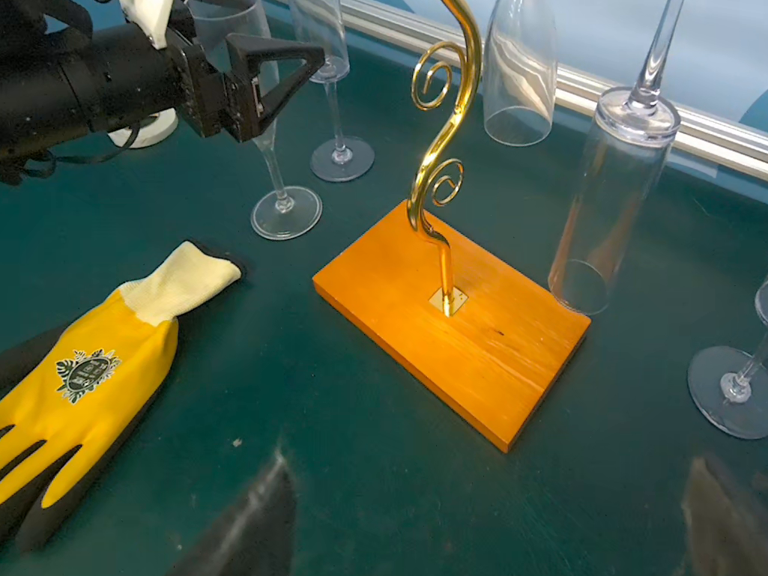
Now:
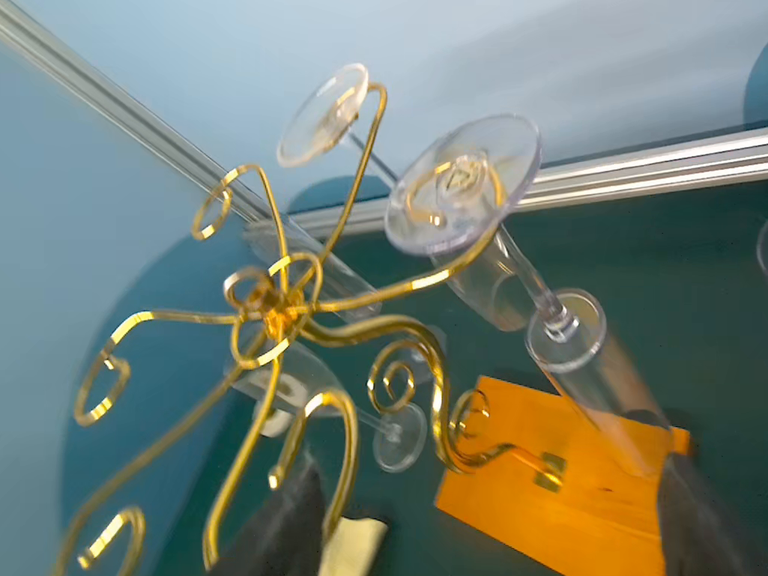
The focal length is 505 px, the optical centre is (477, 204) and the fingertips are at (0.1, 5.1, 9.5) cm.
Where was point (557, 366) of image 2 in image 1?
[625, 139]
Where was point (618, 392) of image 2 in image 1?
[615, 227]
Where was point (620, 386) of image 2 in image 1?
[618, 225]
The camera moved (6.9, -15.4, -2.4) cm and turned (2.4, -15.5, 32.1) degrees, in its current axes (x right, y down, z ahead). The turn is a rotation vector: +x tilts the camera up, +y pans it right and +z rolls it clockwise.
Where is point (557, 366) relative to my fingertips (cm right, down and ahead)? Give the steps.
Same point in image 1: (625, 139)
Lens distortion: small
Corrected for the turn = (625, 139) rotated by (-2.4, 15.5, -32.1) degrees = (720, 38)
Parallax in y = 38 - 366 = -328 px
Pixels from centre = 38 - 204 = -166 px
Depth = (focal length * move down - pixels from centre * move ahead) / parallax = (505 * (-15.4) - (-166) * (-2.4)) / (-328) = (-7777 - 398.4) / (-328) = -8175.4 / (-328) = 24.9 cm
Right of the camera: about 4.0 cm
Down from the camera: about 7.5 cm
Offset = (right, down, depth) - fingertips = (4.0, 7.5, 24.9) - (0.1, 5.1, 9.5) = (3.9, 2.4, 15.4) cm
If I closed now, would that point be between the fingertips? no
